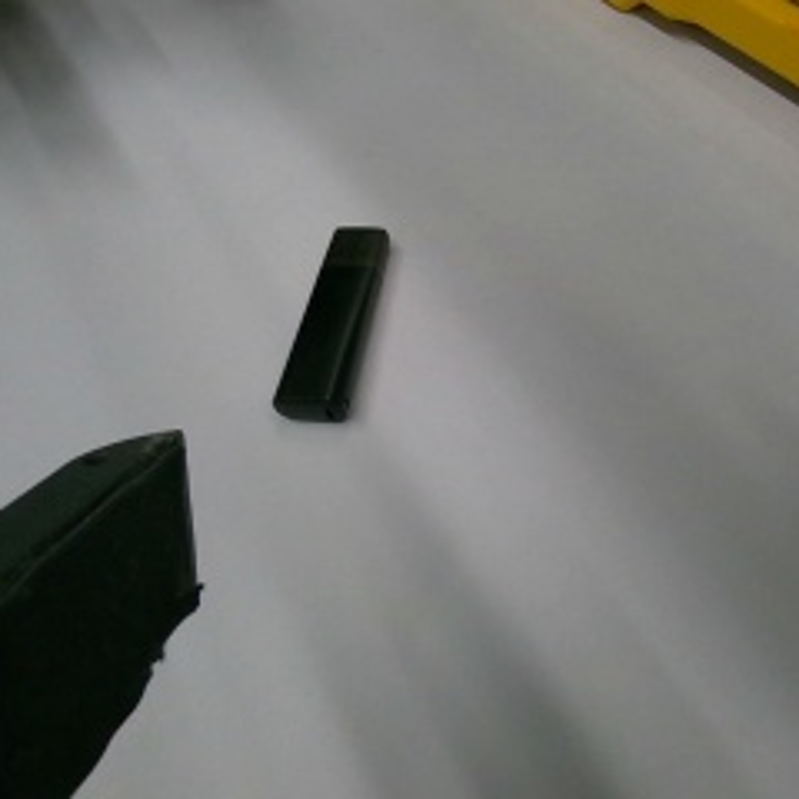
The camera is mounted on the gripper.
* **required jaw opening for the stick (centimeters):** 1.7
